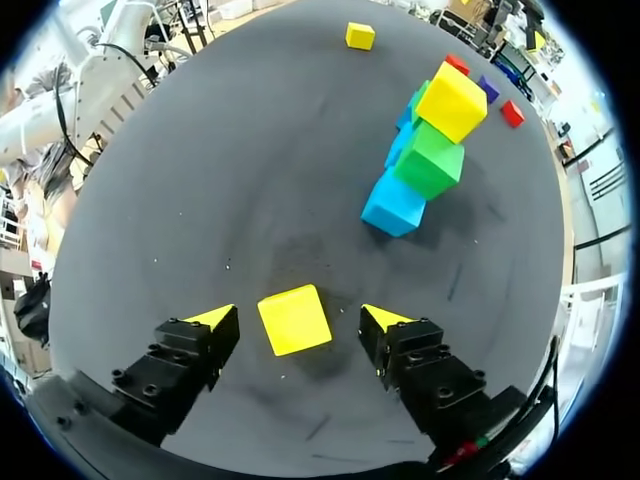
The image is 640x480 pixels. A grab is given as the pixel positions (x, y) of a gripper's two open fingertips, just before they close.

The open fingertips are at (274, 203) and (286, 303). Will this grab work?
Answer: No

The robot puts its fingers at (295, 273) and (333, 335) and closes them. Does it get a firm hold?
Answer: Yes

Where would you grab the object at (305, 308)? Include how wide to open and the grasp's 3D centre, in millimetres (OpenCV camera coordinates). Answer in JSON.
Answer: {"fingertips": [[254, 325], [337, 301]], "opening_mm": 52, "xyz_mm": [-6, 48, 118]}

